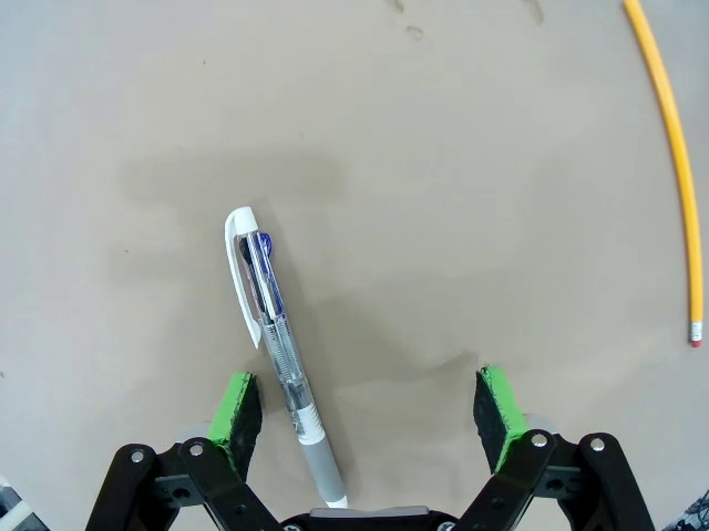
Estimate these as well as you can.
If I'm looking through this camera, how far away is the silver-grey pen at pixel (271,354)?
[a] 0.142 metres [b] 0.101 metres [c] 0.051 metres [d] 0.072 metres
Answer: [a]
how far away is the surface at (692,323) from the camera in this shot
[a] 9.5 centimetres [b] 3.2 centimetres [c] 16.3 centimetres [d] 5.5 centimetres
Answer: [c]
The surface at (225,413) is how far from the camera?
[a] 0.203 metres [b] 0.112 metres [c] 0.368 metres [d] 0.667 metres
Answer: [b]
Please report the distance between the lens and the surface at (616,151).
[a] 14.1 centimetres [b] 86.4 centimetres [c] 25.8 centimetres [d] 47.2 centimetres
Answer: [a]
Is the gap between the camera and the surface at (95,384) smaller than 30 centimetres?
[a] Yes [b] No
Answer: [a]
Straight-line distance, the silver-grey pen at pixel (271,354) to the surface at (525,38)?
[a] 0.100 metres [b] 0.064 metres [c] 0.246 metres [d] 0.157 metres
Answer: [d]
